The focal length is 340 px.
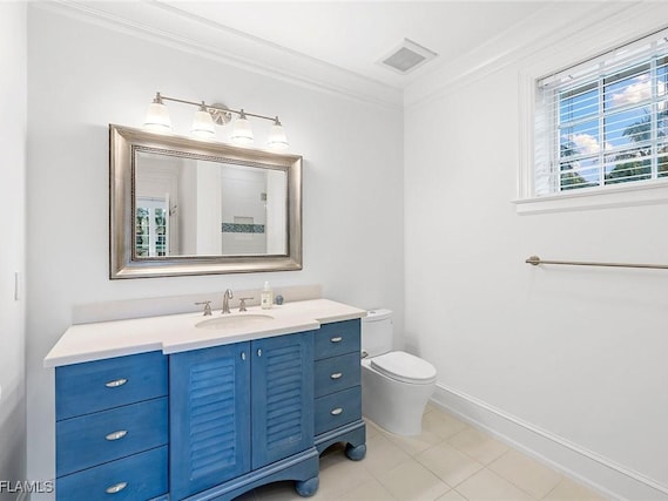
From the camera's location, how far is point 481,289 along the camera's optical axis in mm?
2272

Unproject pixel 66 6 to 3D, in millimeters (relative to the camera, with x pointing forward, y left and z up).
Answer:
(1734, 1324, 1212)

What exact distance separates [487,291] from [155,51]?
2492 mm

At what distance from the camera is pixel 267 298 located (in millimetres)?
2125

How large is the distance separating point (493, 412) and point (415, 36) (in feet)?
8.03

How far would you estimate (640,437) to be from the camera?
1.54 m

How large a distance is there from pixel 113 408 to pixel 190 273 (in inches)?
31.8

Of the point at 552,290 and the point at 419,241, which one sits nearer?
the point at 552,290

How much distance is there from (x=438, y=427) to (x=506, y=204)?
1581mm

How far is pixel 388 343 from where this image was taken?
2590 millimetres

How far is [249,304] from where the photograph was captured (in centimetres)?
222

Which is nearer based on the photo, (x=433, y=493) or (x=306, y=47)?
(x=433, y=493)

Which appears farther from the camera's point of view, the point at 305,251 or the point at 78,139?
the point at 305,251

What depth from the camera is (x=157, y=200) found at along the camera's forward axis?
1.94 m

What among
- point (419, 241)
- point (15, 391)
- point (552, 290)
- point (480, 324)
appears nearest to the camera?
point (15, 391)

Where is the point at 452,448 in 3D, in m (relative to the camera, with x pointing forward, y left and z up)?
(2.08, -0.74, -1.24)

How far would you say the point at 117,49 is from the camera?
186 cm

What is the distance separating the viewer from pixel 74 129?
1756mm

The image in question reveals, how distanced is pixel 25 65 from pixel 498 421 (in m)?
3.24

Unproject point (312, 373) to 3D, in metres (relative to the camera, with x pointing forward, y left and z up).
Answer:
(1.78, 0.11, -0.65)

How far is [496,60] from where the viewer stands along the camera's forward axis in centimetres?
212

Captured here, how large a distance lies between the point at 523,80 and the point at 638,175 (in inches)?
33.2

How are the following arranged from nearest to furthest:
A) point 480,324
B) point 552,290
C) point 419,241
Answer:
point 552,290
point 480,324
point 419,241
